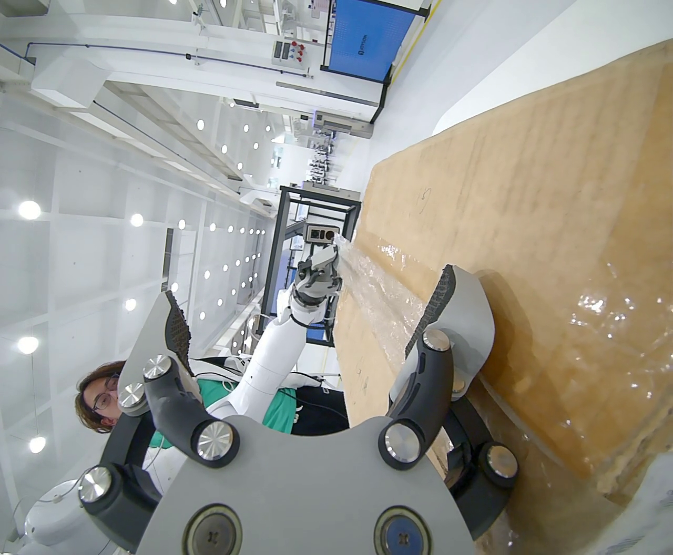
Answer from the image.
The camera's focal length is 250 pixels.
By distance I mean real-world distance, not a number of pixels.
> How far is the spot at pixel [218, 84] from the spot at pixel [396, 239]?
4.21 meters.
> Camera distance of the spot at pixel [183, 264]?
5.16 meters.
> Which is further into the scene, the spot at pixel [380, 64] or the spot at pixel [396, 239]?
The spot at pixel [380, 64].
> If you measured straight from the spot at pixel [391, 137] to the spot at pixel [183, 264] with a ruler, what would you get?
4.51 meters.
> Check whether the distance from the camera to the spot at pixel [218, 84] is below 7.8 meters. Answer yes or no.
Yes.
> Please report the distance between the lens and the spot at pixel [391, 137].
3.22 meters.
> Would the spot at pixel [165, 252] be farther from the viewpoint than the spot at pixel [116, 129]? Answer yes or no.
Yes.
